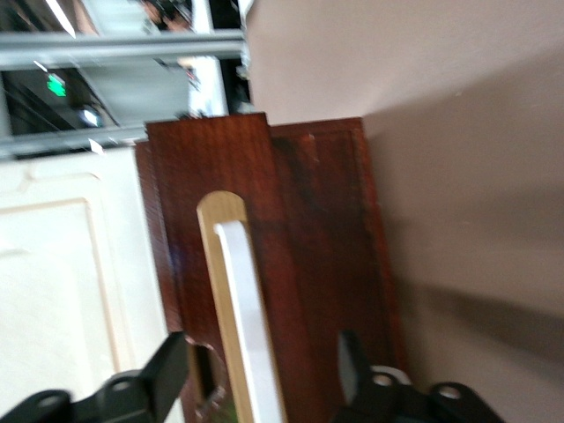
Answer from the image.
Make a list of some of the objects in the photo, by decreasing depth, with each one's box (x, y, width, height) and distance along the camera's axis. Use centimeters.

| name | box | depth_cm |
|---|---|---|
| dark brown wooden cabinet | [137, 114, 268, 309] | 31.0 |
| white panel door | [0, 148, 167, 267] | 26.8 |

